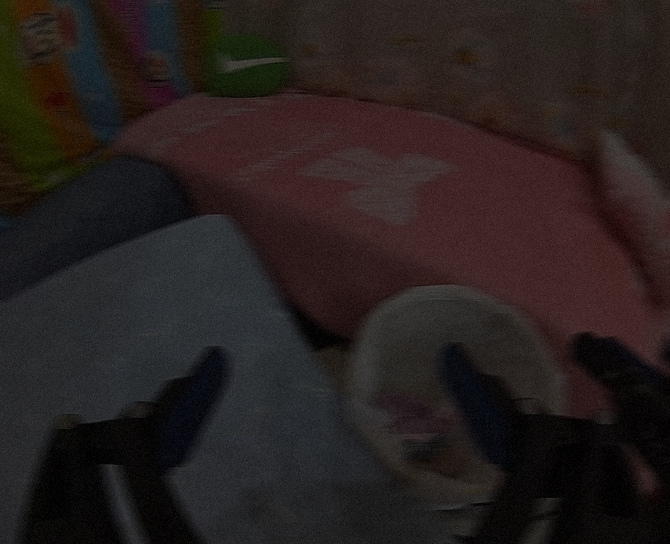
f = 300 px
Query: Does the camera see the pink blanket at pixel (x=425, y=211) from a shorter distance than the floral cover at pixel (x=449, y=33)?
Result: yes
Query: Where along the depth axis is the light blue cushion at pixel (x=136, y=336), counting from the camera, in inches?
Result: ~11.9 inches
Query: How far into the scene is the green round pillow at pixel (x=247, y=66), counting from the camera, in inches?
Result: ~36.1 inches
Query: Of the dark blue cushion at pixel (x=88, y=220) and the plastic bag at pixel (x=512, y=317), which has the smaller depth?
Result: the plastic bag
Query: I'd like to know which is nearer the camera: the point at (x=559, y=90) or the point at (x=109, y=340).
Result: the point at (x=109, y=340)
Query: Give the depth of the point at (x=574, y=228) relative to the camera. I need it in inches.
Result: ~16.6 inches
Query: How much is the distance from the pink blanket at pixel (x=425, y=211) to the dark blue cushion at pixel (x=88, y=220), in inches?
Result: ~28.6 inches
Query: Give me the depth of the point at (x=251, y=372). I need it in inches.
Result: ~11.3 inches
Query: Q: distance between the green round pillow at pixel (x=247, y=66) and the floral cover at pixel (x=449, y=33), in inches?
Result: ~29.7 inches
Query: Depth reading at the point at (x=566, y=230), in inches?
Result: ~16.4 inches
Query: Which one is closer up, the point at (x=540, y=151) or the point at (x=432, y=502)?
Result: the point at (x=432, y=502)
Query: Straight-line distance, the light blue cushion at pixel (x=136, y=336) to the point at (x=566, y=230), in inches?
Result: ~27.4 inches
